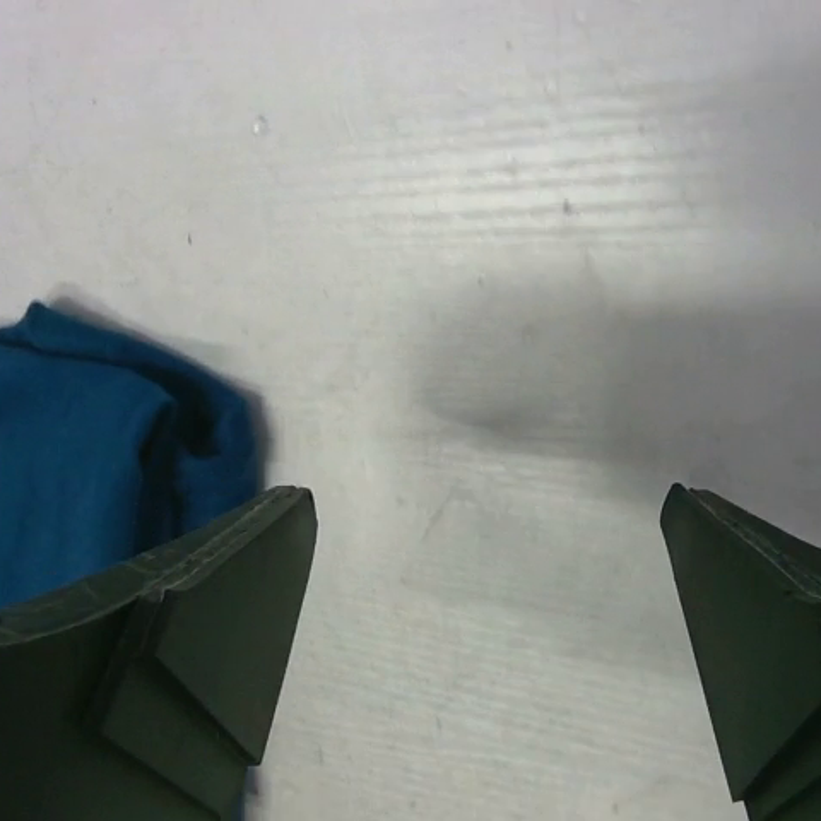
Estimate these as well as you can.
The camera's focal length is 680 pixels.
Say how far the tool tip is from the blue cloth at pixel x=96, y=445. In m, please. The separation between the fingertips and the blue cloth measures 0.115 m.
